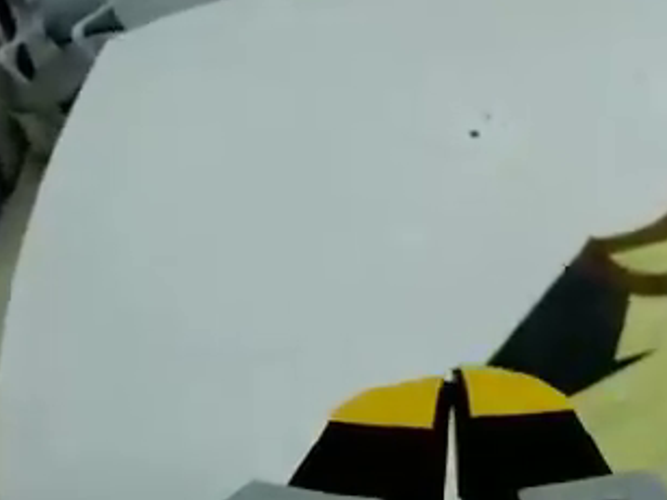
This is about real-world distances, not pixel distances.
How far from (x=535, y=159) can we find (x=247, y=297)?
25.6cm

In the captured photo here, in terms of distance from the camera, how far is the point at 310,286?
1.056 feet

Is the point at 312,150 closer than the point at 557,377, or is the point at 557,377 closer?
the point at 557,377

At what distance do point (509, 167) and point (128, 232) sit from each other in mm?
342

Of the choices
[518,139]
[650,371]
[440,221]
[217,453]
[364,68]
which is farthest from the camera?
[364,68]

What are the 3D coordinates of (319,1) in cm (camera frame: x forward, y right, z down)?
(66.7, -3.7, -39.5)

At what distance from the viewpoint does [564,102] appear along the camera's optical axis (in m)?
0.39

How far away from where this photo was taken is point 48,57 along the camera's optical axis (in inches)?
69.46

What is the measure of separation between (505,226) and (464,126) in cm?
12.4

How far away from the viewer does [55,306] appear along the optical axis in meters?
0.36

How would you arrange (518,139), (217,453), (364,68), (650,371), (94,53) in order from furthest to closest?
(94,53) → (364,68) → (518,139) → (217,453) → (650,371)

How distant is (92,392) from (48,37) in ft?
6.51

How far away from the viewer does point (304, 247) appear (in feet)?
1.14

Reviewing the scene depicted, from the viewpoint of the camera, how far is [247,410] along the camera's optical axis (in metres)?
0.27

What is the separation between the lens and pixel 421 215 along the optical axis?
34.1cm

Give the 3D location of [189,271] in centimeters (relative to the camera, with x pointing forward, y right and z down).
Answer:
(35.3, -11.4, 2.0)

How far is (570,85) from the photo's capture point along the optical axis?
1.336 feet

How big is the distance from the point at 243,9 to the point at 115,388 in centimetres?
64.4

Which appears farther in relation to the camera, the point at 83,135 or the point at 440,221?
the point at 83,135

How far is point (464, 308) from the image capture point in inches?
11.22

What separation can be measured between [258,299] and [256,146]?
17.8cm

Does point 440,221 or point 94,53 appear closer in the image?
point 440,221

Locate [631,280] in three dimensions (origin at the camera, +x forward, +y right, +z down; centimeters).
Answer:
(25.7, 19.2, 2.8)
